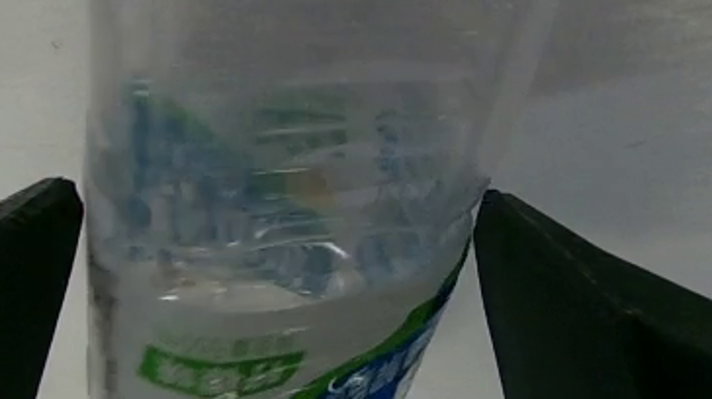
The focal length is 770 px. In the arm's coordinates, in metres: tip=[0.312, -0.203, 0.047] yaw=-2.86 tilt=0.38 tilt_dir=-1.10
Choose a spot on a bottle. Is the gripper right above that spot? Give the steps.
Bottle: at (306, 128)
Where the gripper would land: (273, 198)
Gap right in the picture ≈ 0.006 m
Gap up in the picture ≈ 0.021 m
Picture right, in the arm's axes = (cos(yaw), sin(yaw)) = (cos(-2.86), sin(-2.86)) = (-0.961, -0.278)
Picture up, in the arm's axes = (-sin(yaw), cos(yaw)) = (0.278, -0.961)
Move = gap right × picture right + gap up × picture up = 0.006 × (-0.961, -0.278) + 0.021 × (0.278, -0.961) = (0.000, -0.022) m
New position = tip + move = (0.312, -0.203) + (0.000, -0.022) = (0.312, -0.225) m
Length of the move = √(0.000² + (-0.022)²) = 0.022 m
Lined up (within 0.02 m)? 0.022 ≥ 0.02, so no
